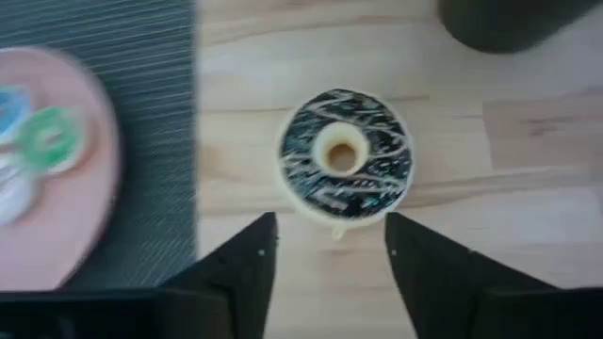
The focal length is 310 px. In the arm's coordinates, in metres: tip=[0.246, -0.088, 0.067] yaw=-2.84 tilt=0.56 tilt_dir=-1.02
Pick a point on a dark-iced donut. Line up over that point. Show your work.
Dark-iced donut: pixel (346, 154)
Going straight down, the gripper lands at: (338, 224)
Error right in the picture ~ 0.005 m
Error up in the picture ~ 0.042 m
Picture right, in the arm's axes = (cos(yaw), sin(yaw)) = (cos(-2.84), sin(-2.84)) = (-0.955, -0.297)
Picture up, in the arm's axes = (-sin(yaw), cos(yaw)) = (0.297, -0.955)
Move = error right * picture right + error up * picture up = 0.005 * (-0.955, -0.297) + 0.042 * (0.297, -0.955) = (0.008, -0.042) m
Goal = tip + move = (0.246, -0.088) + (0.008, -0.042) = (0.254, -0.130) m
Length of the move = sqrt(0.008**2 + (-0.042)**2) = 0.043 m
Lined up to begin with (within 0.02 m)? 0.043 >= 0.02, so no
